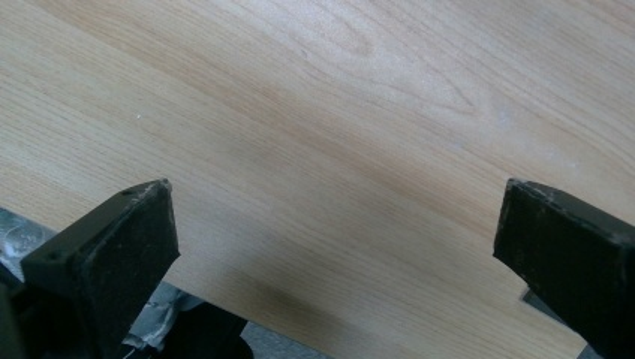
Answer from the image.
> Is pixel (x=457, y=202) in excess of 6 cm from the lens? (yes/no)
yes
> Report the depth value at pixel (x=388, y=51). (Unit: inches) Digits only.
4.9
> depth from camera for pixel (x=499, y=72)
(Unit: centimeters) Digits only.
12.7
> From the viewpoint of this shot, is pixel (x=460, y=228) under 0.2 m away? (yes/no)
yes
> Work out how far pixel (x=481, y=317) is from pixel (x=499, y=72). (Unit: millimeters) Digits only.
106
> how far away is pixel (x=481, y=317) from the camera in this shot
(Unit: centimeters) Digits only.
14.5
